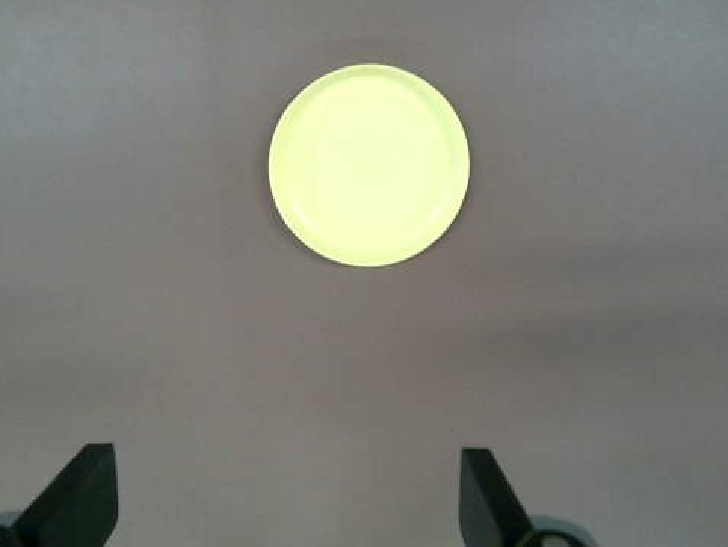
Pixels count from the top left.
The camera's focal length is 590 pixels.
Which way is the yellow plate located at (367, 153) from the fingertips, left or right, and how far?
4.7 cm right

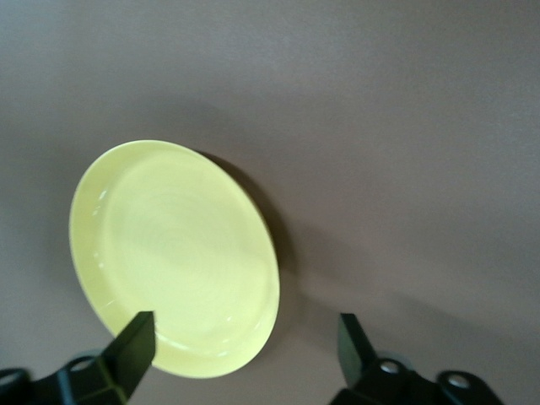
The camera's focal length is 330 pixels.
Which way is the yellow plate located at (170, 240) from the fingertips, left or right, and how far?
6.5 cm left

